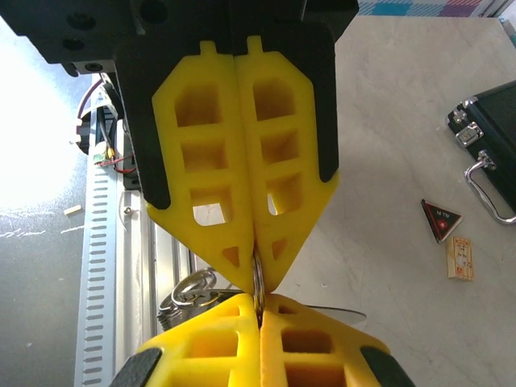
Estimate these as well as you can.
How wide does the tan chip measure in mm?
Approximately 33 mm

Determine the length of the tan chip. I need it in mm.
Approximately 61 mm

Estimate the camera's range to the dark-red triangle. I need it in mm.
Approximately 471 mm

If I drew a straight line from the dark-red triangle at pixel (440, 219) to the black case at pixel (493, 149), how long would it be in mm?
Approximately 143 mm

